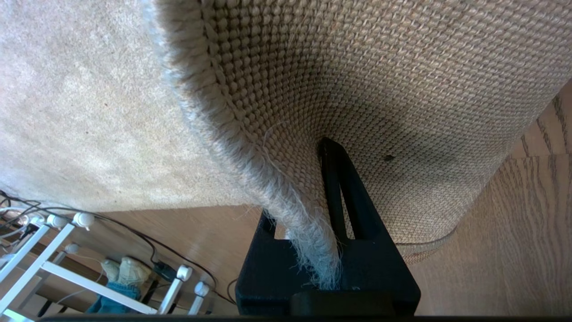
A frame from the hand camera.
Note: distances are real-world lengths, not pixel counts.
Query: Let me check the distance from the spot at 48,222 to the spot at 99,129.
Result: 0.842 m
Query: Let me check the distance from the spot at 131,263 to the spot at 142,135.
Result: 1.106 m
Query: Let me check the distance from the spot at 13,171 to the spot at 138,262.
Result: 0.676 m
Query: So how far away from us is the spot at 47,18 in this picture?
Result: 0.321 m
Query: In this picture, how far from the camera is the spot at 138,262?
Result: 1.328 m
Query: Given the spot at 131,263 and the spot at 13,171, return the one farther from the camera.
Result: the spot at 131,263
